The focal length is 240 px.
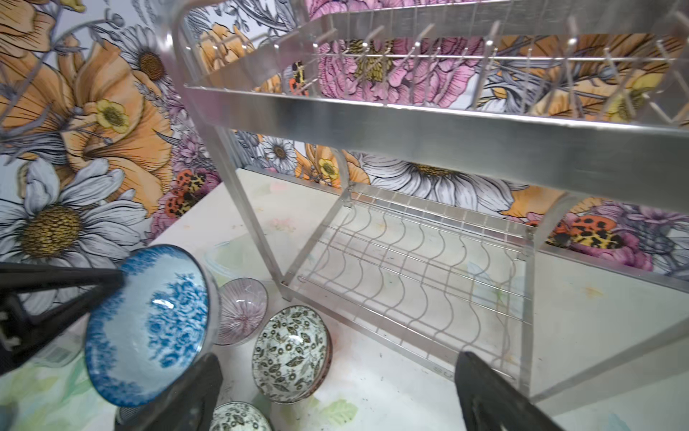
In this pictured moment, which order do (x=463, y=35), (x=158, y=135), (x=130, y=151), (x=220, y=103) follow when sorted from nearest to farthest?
1. (x=220, y=103)
2. (x=463, y=35)
3. (x=130, y=151)
4. (x=158, y=135)

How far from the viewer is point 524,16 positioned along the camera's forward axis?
252mm

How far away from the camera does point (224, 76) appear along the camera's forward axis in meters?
0.23

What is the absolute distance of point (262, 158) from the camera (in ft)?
2.60

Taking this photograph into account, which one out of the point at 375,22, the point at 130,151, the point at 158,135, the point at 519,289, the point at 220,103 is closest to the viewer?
the point at 220,103

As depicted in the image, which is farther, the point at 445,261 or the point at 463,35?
the point at 445,261

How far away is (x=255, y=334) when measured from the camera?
0.41m

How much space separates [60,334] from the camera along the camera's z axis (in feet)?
0.62

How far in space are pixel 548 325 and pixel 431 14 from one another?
0.45 m

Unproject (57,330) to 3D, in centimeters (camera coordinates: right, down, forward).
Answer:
(-22.1, 7.4, 18.9)

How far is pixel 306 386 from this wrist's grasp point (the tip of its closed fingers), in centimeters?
29.5

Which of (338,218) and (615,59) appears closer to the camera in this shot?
(615,59)

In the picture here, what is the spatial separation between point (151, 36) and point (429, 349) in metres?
0.84

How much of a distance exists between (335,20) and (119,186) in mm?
596

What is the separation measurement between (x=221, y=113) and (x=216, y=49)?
1.758 ft

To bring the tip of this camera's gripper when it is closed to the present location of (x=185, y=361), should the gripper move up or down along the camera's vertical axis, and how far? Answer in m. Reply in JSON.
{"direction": "down", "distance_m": 0.062}

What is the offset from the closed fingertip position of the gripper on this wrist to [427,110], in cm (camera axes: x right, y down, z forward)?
(4.7, -10.6, 2.8)

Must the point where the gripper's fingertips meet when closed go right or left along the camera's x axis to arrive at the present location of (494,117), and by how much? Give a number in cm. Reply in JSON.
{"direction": "right", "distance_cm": 7.3}

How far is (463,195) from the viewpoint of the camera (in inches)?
20.42

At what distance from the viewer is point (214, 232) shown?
2.026ft

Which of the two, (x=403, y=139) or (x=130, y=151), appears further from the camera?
(x=130, y=151)

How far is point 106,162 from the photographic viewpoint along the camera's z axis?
0.54m

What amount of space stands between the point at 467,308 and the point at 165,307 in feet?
1.43

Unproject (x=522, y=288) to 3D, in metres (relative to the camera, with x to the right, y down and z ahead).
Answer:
(0.327, 0.099, 0.426)

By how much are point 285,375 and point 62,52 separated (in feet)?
2.21

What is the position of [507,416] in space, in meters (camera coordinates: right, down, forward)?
(0.046, 0.048, 0.065)

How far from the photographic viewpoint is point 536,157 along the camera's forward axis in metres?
0.11
